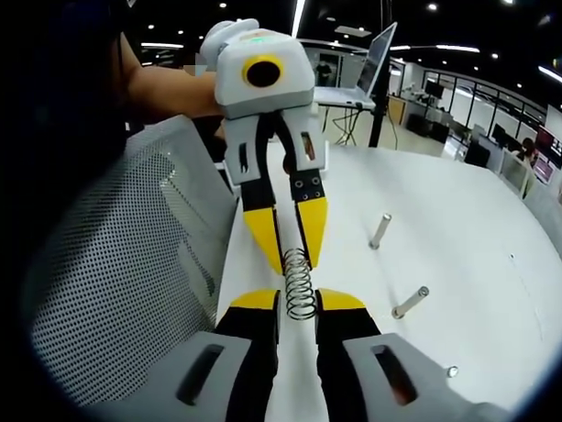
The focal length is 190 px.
Pixel [271, 153] vs pixel [187, 300]: how much deeper into the scene is the first? Round it. Reply in plain English.

Approximately 12 inches.

Pixel [276, 163] vs pixel [184, 129]: how much deeper into the scene is the first? Round it. Reply in plain English.

Approximately 9 inches.

How far does the camera sit from pixel [269, 279]? Round it. Reply in plain English.

Around 9 inches.

what depth is pixel [171, 251] at
Round it. Reply in plain English.

Roughly 7 inches.

